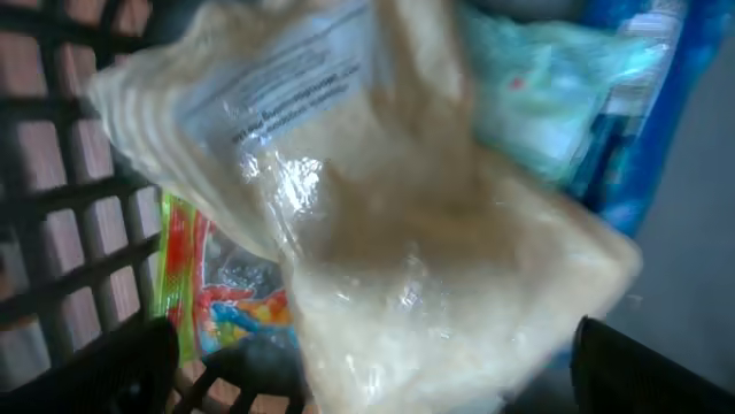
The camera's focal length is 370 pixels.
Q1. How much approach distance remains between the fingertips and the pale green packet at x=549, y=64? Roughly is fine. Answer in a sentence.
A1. Along the gripper's pointing direction, the pale green packet at x=549, y=64 lies ahead of the fingertips by 11 cm.

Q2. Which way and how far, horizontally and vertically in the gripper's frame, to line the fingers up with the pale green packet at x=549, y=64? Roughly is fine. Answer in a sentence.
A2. In the gripper frame, pointing the fingers straight at the pale green packet at x=549, y=64 calls for a shift of 8 cm right and 6 cm up.

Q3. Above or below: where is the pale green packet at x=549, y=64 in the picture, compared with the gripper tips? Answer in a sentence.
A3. The pale green packet at x=549, y=64 appears above the gripper tips in the picture.

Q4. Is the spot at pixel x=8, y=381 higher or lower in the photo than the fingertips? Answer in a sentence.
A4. The spot at pixel x=8, y=381 is lower in the photo.

